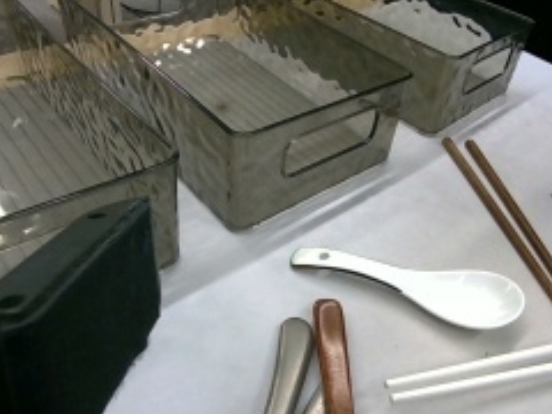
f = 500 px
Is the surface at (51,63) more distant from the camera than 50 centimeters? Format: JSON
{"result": false}
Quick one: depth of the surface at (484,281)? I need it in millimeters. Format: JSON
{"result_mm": 283}
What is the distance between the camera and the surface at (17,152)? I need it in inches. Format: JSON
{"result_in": 14.3}
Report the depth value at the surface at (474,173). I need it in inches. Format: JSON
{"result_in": 15.1}
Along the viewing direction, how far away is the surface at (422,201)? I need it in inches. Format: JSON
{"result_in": 14.1}
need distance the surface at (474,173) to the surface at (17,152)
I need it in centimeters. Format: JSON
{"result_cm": 33.6}
